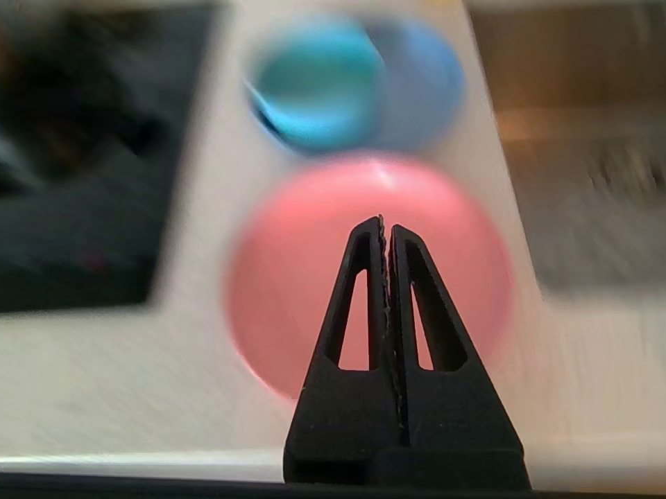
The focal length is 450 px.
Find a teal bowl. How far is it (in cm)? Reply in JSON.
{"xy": [316, 84], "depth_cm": 44.3}
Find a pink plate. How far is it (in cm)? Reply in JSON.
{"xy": [362, 186], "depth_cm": 37.5}
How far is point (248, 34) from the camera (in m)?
0.539
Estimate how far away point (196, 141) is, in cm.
44.1
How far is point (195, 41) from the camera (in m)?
0.537
